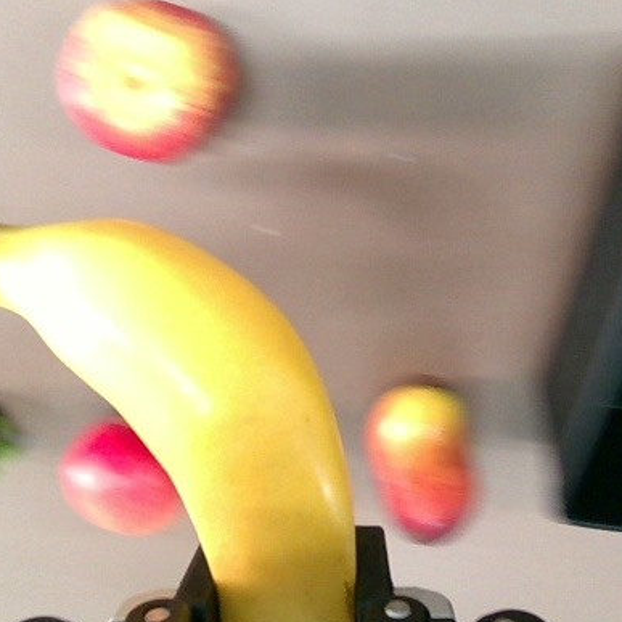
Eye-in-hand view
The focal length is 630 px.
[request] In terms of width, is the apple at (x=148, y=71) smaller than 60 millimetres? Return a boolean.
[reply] false
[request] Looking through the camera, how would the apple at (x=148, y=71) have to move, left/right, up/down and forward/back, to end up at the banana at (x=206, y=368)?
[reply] right 57 millimetres, down 118 millimetres, back 154 millimetres
